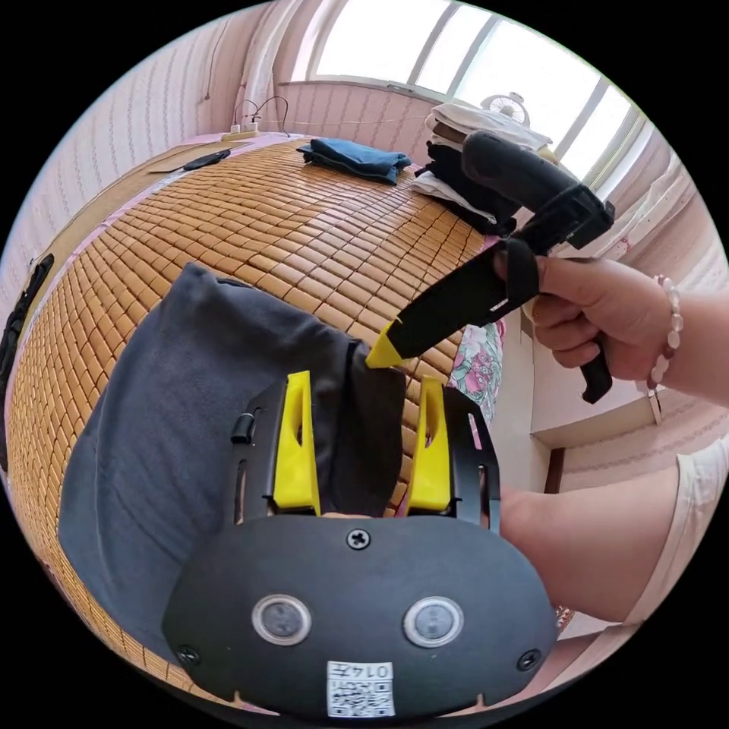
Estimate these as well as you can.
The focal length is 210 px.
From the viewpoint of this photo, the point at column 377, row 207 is 15.6 in away.
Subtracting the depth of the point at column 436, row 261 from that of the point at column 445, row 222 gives 3.4 in.
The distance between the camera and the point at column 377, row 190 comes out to 17.4 in.
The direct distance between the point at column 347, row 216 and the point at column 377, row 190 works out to 7.9 in.
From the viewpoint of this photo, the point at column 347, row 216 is 14.0 in away.
